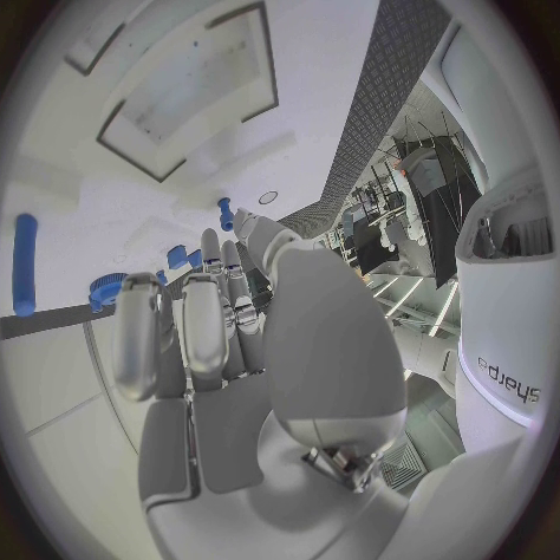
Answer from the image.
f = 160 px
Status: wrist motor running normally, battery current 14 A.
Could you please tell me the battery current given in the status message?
14 A
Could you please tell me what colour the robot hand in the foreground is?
Grey and white
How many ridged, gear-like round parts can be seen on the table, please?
Just one
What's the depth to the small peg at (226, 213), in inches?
Looking through the camera, the small peg at (226, 213) is about 5.0 inches away.
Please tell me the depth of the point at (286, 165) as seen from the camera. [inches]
The estimated depth of the point at (286, 165) from the camera is 5.2 inches.
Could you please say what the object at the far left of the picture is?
It is a plain, rounded rod-like cylinder.
